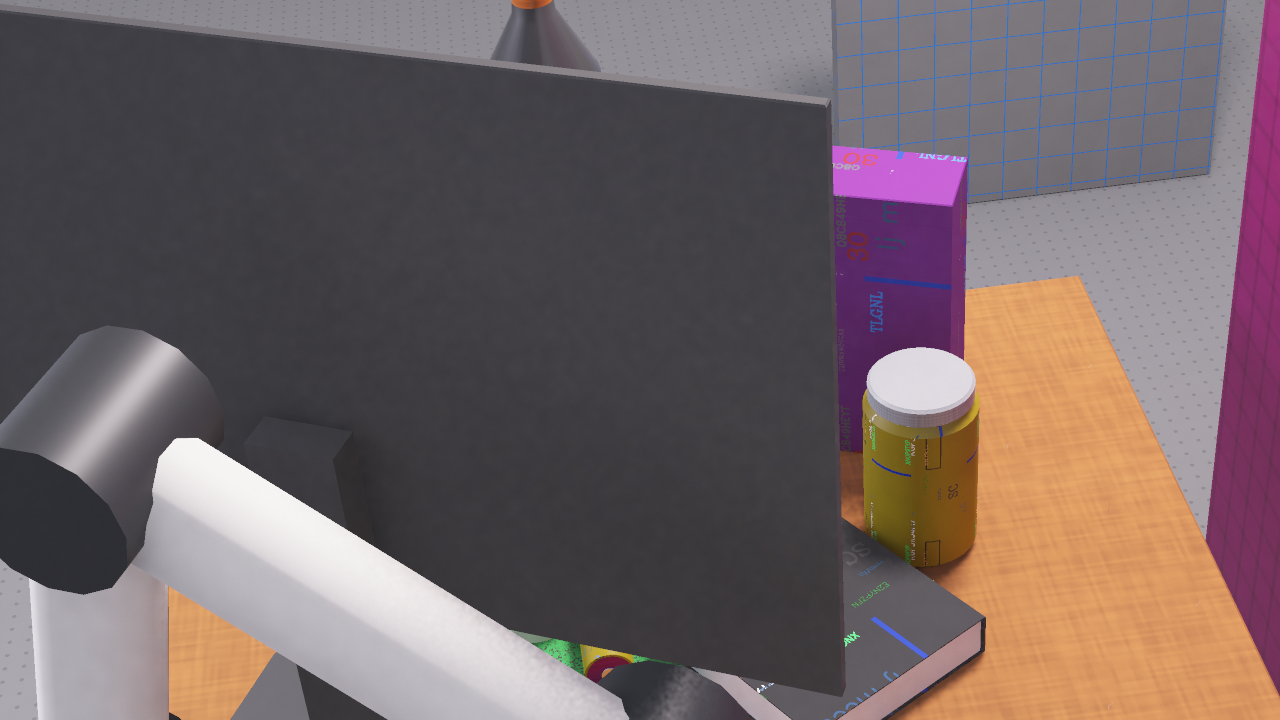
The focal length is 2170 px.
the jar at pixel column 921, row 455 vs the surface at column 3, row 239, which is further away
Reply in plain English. Between the surface at column 3, row 239 and the jar at pixel column 921, row 455, the one that lies farther from the camera is the jar at pixel column 921, row 455.
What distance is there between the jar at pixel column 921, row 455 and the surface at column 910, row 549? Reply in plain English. Measured in 3D, the distance from the jar at pixel column 921, row 455 to the surface at column 910, row 549 is 8 centimetres.
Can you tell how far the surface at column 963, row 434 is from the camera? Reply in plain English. The camera sees the surface at column 963, row 434 at a depth of 141 centimetres.
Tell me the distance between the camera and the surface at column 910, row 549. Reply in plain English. The z-distance from the camera to the surface at column 910, row 549 is 147 centimetres.
